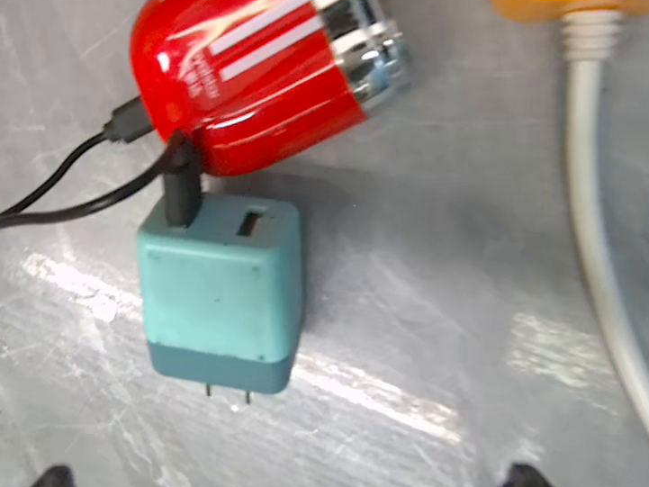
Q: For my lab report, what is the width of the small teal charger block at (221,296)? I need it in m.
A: 0.043 m
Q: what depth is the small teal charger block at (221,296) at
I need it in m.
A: 0.156 m
